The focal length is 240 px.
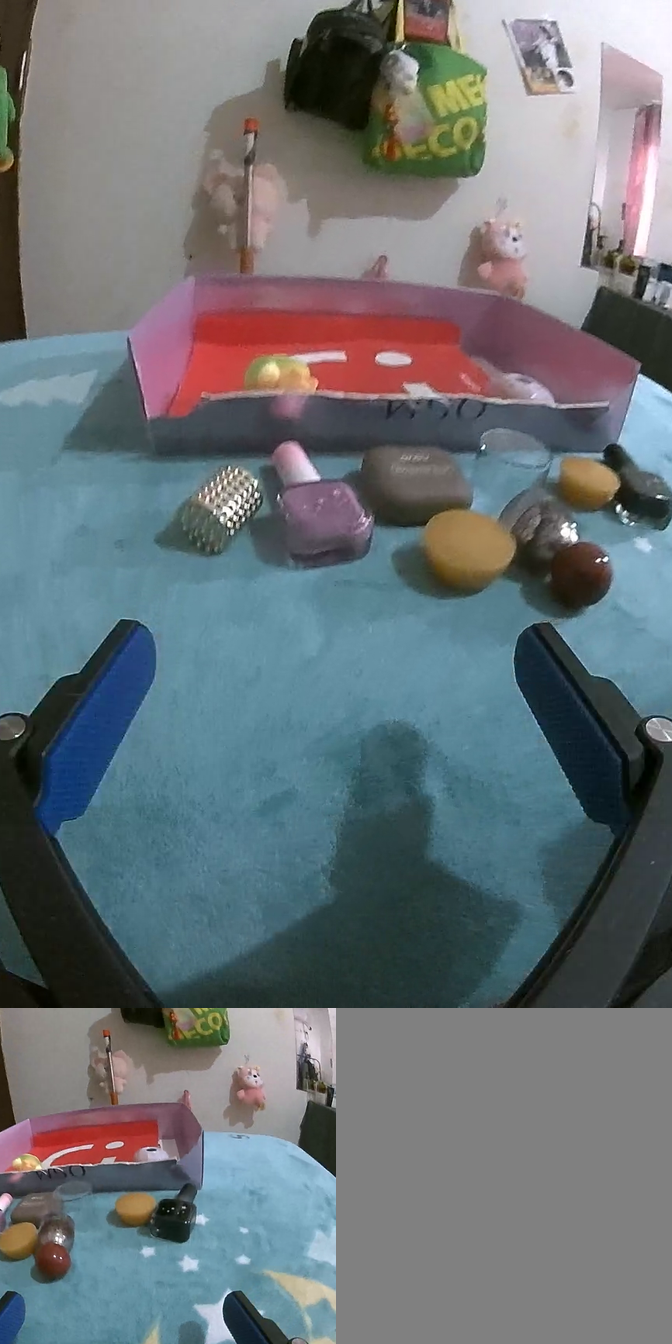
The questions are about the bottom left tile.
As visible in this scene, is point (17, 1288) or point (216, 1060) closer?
point (17, 1288)

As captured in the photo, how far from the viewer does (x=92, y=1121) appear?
1.459ft

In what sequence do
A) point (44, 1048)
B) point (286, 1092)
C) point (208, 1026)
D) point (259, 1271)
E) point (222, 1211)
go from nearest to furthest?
point (259, 1271) < point (222, 1211) < point (208, 1026) < point (44, 1048) < point (286, 1092)

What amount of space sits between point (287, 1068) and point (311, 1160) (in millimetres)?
1153

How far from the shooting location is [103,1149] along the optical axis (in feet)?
1.33

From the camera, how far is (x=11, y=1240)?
164mm

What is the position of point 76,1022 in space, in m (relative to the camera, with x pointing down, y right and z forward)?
(-0.909, -0.451, 1.098)

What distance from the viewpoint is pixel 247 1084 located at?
3.919 ft

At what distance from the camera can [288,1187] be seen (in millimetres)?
284

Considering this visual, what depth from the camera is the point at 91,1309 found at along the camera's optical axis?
0.13m

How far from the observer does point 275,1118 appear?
1.36 m

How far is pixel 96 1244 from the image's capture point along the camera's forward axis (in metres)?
0.19

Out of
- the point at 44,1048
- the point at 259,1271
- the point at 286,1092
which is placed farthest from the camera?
the point at 286,1092

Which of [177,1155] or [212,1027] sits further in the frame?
[212,1027]

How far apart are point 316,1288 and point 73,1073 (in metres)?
1.43

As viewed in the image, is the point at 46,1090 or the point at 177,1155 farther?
the point at 46,1090

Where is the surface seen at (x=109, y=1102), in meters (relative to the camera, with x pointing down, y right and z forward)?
(-0.435, -0.317, 1.322)

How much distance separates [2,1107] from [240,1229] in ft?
4.92

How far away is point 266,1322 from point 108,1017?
1.44 meters

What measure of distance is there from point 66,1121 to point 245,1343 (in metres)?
0.47

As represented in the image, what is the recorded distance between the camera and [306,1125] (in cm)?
132.3

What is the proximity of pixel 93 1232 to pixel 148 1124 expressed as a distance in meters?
0.28

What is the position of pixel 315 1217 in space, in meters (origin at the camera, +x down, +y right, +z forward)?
(0.034, 0.161, 0.223)
